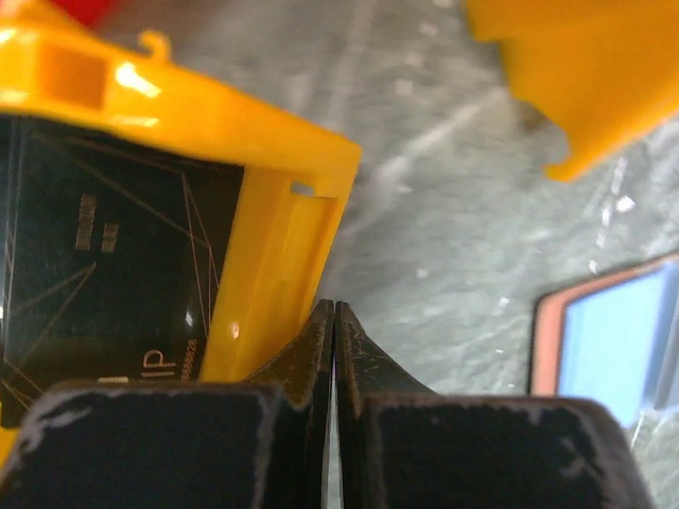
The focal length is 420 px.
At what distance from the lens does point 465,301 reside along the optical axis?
0.593ft

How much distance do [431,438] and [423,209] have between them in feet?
0.441

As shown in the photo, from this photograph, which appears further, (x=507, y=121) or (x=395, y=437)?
(x=507, y=121)

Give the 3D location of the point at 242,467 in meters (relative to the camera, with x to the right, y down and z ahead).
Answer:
(-0.007, 0.015, 0.030)

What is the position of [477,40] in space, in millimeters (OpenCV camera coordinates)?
(48, -75, 142)

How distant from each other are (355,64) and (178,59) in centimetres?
5.4

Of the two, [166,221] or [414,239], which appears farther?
[414,239]

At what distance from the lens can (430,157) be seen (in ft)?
0.499

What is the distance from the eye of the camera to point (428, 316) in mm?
177

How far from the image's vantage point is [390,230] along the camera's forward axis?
158 millimetres

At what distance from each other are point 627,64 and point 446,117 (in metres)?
0.061

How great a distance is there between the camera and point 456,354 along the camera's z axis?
190 mm

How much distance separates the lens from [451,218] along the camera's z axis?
0.164 metres

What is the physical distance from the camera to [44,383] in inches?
5.06

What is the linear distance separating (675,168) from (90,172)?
0.241 metres

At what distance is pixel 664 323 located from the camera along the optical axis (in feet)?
0.697

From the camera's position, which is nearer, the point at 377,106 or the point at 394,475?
the point at 394,475

